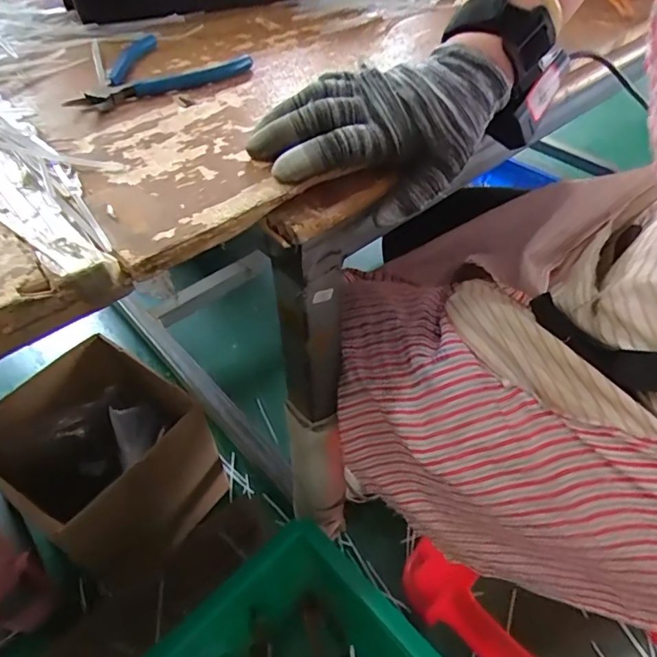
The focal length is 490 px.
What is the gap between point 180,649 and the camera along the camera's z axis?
0.445 m

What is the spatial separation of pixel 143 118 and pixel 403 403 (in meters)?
0.294

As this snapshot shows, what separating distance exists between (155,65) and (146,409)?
0.520m

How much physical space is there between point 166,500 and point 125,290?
1.910ft

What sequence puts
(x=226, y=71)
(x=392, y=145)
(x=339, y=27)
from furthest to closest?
1. (x=339, y=27)
2. (x=226, y=71)
3. (x=392, y=145)

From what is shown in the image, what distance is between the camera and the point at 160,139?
33.6 centimetres

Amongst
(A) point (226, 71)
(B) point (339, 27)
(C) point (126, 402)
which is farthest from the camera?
(C) point (126, 402)

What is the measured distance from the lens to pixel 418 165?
320mm

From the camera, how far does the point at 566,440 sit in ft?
1.105

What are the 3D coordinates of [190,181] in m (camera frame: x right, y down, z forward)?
(-0.086, -0.091, 0.302)

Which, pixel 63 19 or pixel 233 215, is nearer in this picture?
pixel 233 215

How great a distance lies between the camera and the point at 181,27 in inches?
18.99

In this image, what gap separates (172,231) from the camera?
0.874 ft

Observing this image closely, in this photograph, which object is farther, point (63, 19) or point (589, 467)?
point (63, 19)

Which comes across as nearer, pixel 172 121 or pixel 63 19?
pixel 172 121

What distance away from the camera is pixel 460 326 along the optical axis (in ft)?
1.259

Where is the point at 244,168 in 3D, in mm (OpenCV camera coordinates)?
(-54, -102, 310)

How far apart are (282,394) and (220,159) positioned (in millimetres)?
874

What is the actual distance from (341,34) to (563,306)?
1.111ft

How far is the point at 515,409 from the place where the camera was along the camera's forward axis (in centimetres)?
35.4

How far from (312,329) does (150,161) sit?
164mm

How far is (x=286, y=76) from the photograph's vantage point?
409 millimetres

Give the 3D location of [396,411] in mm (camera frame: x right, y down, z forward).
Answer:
(56, 68, 397)
